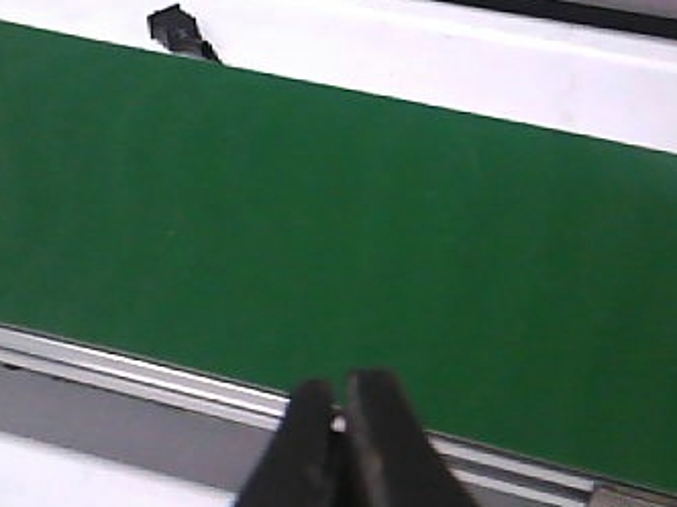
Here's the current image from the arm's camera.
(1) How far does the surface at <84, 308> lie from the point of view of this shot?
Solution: 0.332 m.
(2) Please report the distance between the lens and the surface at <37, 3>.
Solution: 0.562 m.
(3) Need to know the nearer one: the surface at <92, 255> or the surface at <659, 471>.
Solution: The surface at <659, 471>.
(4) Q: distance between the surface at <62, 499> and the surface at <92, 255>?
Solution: 0.089 m.
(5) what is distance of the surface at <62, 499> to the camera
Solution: 0.365 m.
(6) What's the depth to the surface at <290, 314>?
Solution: 0.333 m.
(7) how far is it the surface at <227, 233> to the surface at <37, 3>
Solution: 0.279 m.
